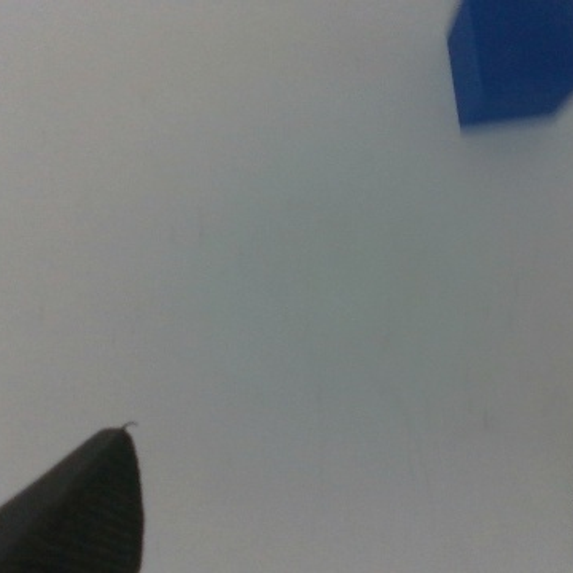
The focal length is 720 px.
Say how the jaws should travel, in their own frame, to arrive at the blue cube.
right: 7.7 cm / up: 5.4 cm / forward: 23.9 cm
